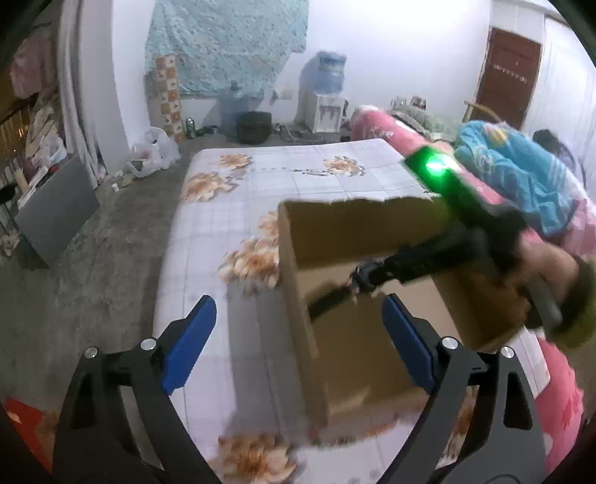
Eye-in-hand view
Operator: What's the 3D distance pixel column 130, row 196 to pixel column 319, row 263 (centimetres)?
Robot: 138 cm
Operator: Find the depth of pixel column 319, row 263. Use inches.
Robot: 13 in
